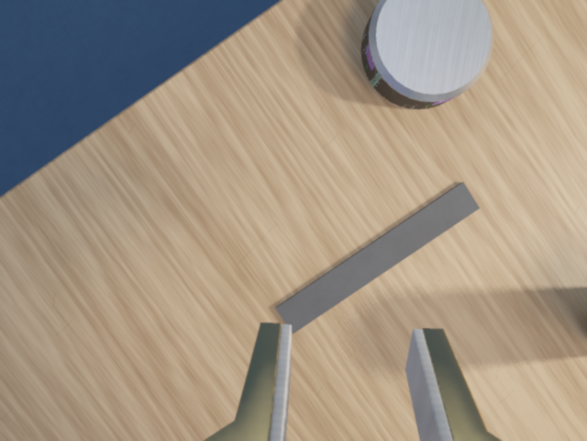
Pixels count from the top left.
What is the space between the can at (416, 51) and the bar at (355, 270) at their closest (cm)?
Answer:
6 cm
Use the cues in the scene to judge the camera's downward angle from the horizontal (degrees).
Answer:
86°
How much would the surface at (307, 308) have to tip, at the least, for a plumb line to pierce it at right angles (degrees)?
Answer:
0°
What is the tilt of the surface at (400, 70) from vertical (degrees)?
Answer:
90°
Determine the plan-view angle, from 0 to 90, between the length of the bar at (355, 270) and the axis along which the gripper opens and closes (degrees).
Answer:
35°
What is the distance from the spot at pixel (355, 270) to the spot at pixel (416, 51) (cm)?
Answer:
16 cm
